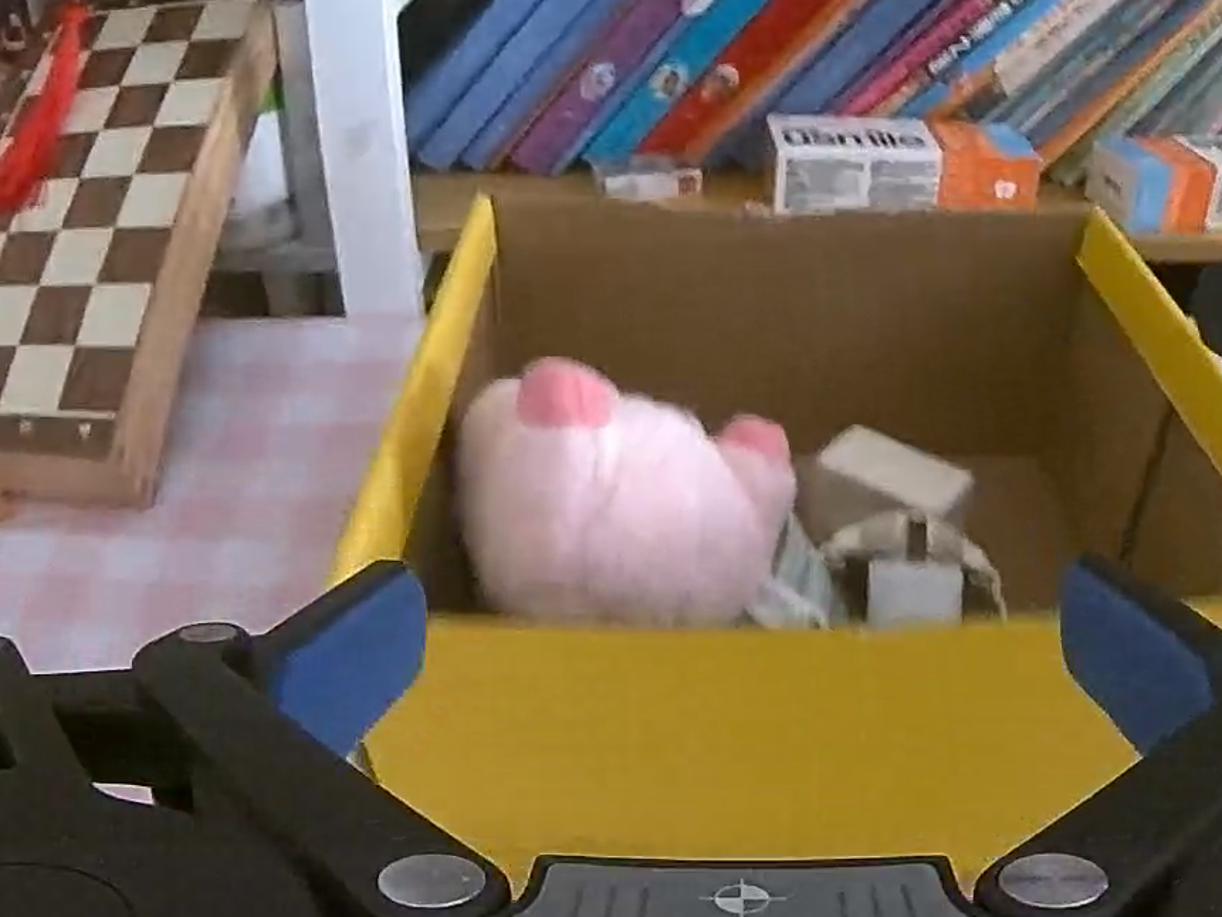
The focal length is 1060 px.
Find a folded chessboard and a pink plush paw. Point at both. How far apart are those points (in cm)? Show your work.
Folded chessboard: pixel (78, 244), depth ~ 40.4 cm
Pink plush paw: pixel (618, 500), depth ~ 24.5 cm
Offset across the image ~ 27.7 cm
Depth offset = 40.4 - 24.5 = 15.9 cm
Total distance = sqrt(offset across the image**2 + depth offset**2) = sqrt(27.7**2 + 15.9**2) = 31.9 cm
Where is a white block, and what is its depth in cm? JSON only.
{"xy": [887, 471], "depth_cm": 37.4}
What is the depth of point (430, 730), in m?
0.215
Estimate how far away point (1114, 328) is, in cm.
37.3
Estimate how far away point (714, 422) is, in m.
0.435
